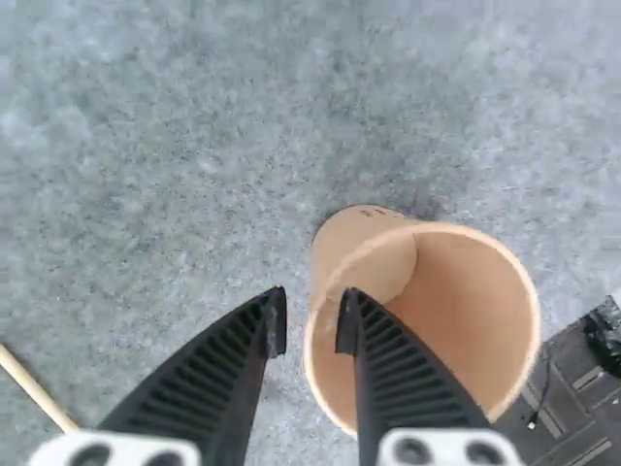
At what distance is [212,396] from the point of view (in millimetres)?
90

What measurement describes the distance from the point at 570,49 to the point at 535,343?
14.4 centimetres

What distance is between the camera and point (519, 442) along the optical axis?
1.092 m

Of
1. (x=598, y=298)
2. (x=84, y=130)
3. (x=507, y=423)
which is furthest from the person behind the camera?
(x=507, y=423)

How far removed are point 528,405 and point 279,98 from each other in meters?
1.137

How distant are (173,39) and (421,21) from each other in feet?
0.350

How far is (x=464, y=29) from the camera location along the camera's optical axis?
19.7 centimetres

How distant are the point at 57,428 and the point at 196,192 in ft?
0.458

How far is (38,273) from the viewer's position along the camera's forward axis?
0.201 metres

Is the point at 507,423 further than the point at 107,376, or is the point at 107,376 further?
the point at 507,423

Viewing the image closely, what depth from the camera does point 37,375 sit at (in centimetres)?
21.3

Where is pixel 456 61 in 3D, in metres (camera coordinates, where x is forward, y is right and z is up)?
(0.200, 0.068, 0.076)

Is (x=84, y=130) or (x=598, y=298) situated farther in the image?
(x=598, y=298)

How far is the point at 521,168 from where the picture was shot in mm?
218

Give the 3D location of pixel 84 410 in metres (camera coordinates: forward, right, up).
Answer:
(0.221, -0.111, -0.089)

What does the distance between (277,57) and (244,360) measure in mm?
136

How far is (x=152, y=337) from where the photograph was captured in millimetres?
215

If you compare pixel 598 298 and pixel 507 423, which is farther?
pixel 507 423

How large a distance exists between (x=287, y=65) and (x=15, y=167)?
12.4 cm

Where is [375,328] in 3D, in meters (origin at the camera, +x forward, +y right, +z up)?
(0.112, 0.017, -0.025)

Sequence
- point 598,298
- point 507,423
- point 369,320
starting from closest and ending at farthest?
point 369,320, point 598,298, point 507,423

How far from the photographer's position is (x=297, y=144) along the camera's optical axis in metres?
0.200

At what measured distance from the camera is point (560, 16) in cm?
20.2
